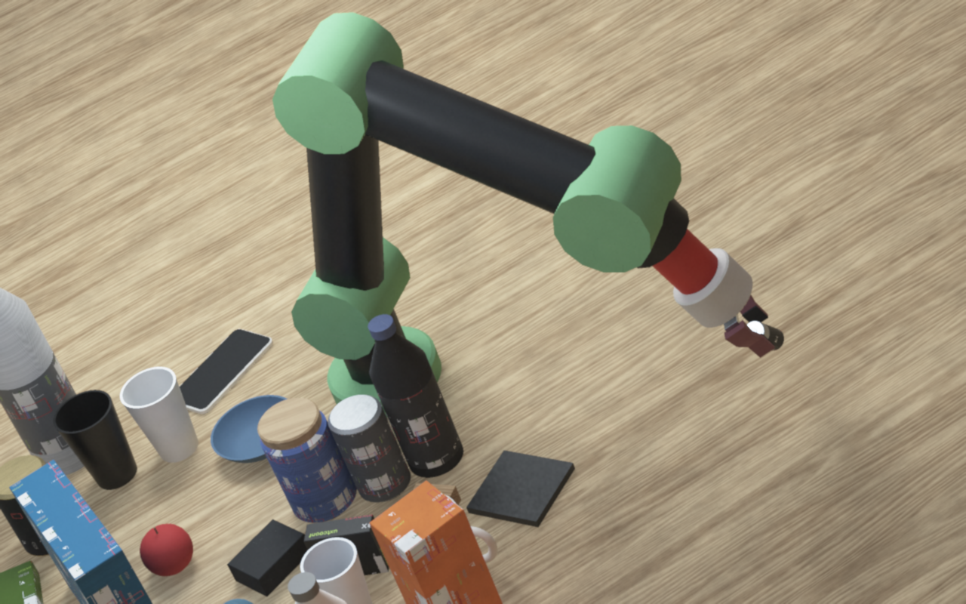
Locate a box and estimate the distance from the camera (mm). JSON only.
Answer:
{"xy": [269, 558], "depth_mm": 2413}

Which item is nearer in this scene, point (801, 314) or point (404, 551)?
point (404, 551)

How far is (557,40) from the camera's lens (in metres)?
3.151

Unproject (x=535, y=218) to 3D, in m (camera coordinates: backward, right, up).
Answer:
(-2.822, 0.071, 0.113)

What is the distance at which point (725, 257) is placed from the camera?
2.290 m

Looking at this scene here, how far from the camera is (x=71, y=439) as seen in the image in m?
2.574

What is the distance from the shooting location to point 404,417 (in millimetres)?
2425

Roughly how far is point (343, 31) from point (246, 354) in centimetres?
61.1

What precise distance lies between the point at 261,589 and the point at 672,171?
2.226 feet

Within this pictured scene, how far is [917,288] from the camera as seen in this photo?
2.496m

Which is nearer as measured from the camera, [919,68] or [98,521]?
[98,521]

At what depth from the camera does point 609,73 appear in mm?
3041

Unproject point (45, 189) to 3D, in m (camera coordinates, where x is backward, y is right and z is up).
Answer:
(-3.243, -0.680, 0.174)

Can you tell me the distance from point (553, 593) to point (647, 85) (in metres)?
0.956

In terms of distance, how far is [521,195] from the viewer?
2.246 meters

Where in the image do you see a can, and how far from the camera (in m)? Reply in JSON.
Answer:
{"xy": [369, 448], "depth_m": 2.419}

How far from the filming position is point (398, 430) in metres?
2.449

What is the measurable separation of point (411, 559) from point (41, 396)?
728 millimetres

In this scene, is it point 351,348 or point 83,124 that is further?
point 83,124
